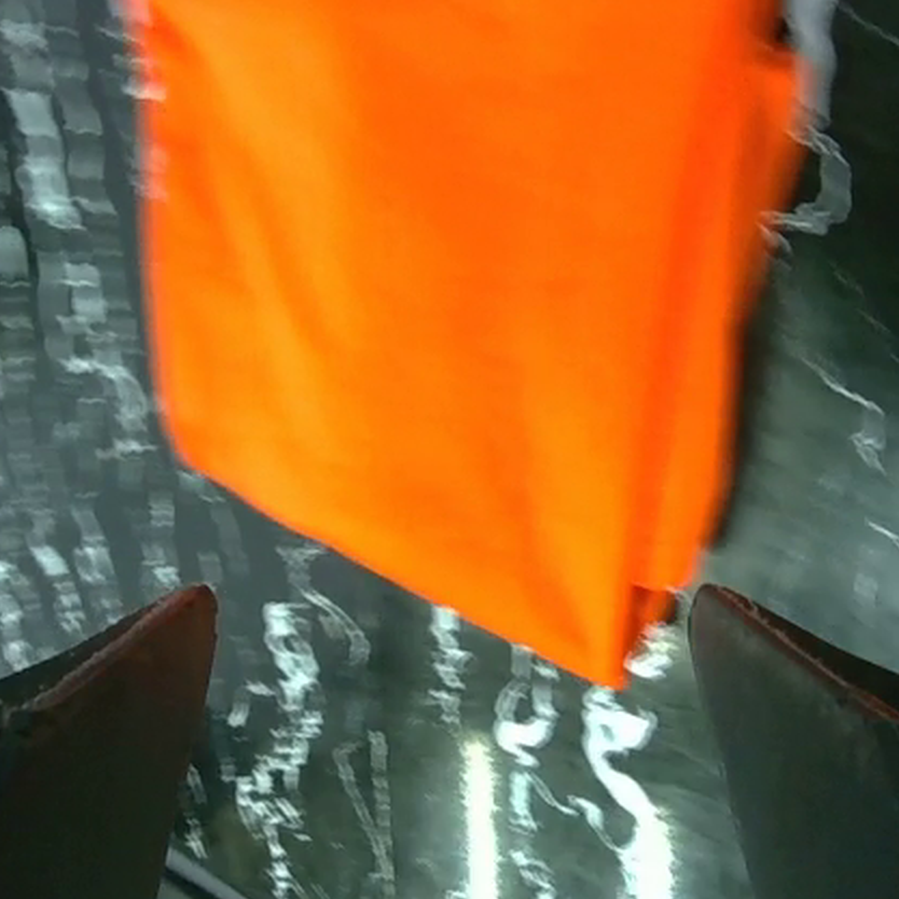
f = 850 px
<question>Please estimate how far the orange cloth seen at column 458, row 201 lies ahead of the gripper tips along its pointing axis.</question>
<answer>roughly 5.7 in</answer>
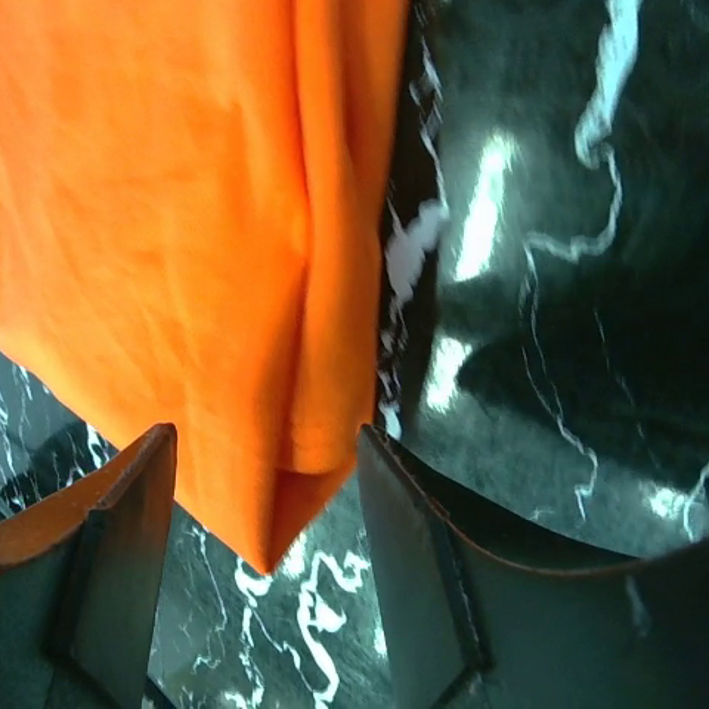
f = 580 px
<question>Please estimate how far the orange cloth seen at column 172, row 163 lies ahead of the gripper tips along its pointing axis.</question>
<answer>roughly 2.9 in</answer>
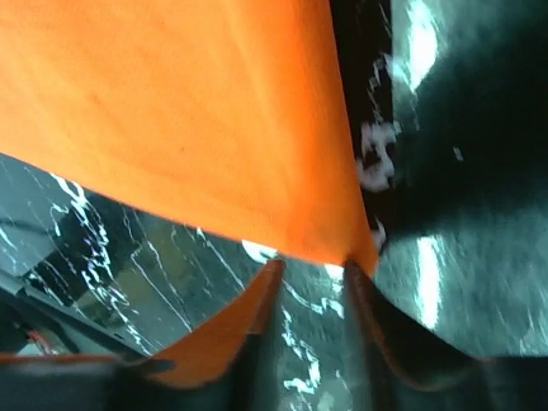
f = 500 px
<question>Please estimate how far the orange cloth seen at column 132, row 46 lies ahead of the gripper tips along its pointing axis.</question>
<answer>roughly 1.5 in</answer>
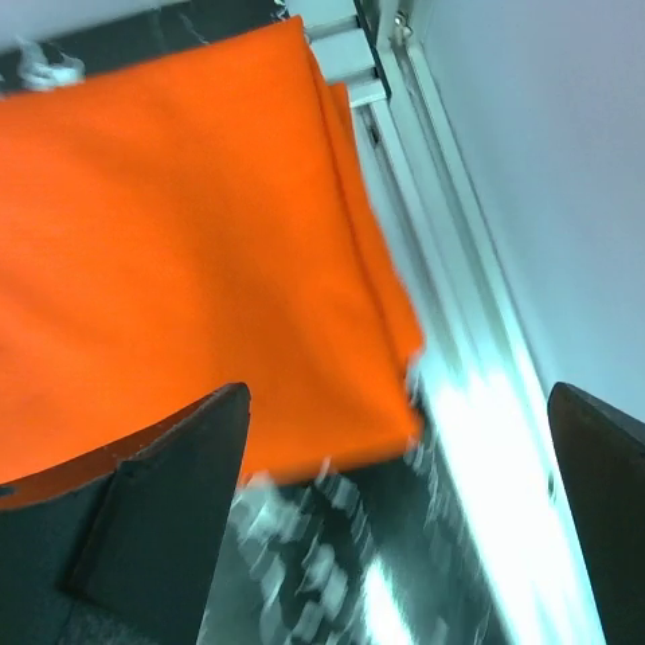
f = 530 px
<question>Please estimate how far the orange cloth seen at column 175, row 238 lies ahead of the gripper tips along its pointing axis.</question>
<answer>roughly 3.8 in</answer>
